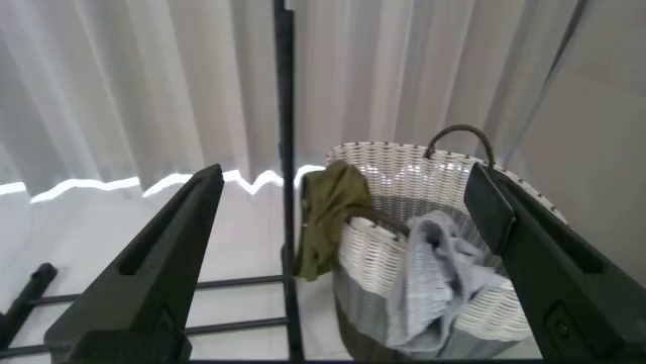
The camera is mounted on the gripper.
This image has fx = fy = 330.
The point at (331,242) sits 58.6 cm from the camera.
The point at (258,55) is at a depth of 118.3 cm.
The camera is separated from the point at (334,129) by 141.5 cm.
In camera coordinates, the point at (119,94) has a depth of 118.4 cm.
With the point at (39,297) set to zero depth, the point at (558,28) sits at 37.9 cm.
Looking through the camera, the point at (482,307) is about 48.6 cm away.
The actual distance between the point at (334,129) and the point at (558,28) is close to 97.5 cm.
